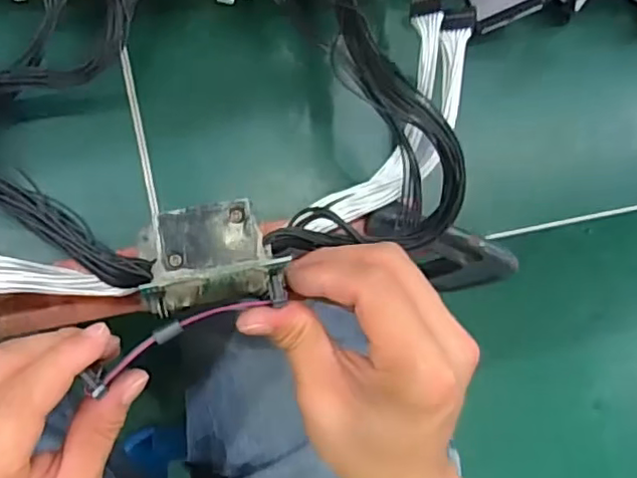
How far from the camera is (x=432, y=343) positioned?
0.260 meters

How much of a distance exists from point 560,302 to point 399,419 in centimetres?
102.1

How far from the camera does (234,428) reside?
1.611ft

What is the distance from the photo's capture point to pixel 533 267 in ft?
3.958

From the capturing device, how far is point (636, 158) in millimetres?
391

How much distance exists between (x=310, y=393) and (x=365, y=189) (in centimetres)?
11.9

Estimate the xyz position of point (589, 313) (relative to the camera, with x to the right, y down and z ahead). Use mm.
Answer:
(492, 140, 1201)

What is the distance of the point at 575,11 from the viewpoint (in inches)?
15.41

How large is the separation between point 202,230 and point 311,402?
0.092 meters

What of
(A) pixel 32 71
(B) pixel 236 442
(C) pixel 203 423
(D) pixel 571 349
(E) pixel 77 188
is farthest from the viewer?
(D) pixel 571 349

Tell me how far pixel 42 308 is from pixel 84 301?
2.1 cm

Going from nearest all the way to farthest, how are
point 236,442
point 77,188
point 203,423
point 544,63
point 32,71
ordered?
point 32,71
point 77,188
point 544,63
point 236,442
point 203,423

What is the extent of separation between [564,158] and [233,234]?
225 millimetres

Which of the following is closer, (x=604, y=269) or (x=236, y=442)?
(x=236, y=442)

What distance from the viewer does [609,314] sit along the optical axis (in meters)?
1.210

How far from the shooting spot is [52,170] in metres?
0.330

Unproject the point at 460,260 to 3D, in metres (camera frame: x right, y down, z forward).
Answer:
(0.077, 0.013, 0.357)

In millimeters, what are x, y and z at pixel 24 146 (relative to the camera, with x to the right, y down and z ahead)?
(-157, -49, 328)

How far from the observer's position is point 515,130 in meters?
0.386

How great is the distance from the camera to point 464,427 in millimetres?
1230

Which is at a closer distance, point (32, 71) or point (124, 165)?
point (32, 71)

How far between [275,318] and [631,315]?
1128 millimetres

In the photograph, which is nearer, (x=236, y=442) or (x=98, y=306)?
(x=98, y=306)
